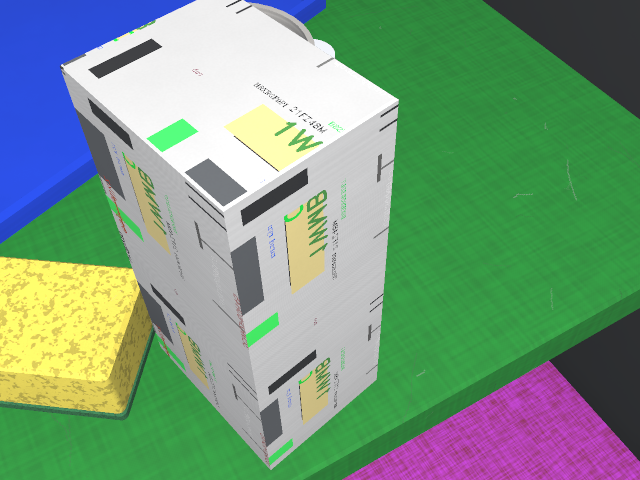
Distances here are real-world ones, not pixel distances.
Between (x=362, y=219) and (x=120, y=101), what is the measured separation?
0.289 feet

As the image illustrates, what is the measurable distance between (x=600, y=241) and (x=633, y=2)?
35.8cm

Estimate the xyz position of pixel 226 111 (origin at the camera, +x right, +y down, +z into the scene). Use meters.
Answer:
(-0.028, -0.039, 0.218)

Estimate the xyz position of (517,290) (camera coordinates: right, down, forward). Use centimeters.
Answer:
(10.6, 2.7, 38.8)

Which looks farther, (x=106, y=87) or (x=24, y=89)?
(x=24, y=89)

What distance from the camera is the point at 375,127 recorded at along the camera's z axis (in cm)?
22.1

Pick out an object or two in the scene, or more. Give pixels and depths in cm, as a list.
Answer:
- box (247, 208): 20.0 cm

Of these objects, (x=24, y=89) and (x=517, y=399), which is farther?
(x=517, y=399)

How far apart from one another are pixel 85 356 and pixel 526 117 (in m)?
0.316

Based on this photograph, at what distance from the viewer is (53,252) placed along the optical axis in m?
0.411

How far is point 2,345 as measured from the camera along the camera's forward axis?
1.065 feet

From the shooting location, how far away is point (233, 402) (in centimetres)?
30.9

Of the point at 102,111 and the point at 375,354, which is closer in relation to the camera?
the point at 102,111

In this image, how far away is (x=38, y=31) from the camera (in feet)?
1.794

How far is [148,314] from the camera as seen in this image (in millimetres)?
361

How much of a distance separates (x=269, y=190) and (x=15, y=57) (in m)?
0.403

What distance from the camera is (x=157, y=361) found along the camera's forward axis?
14.34 inches

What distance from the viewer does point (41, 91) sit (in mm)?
500
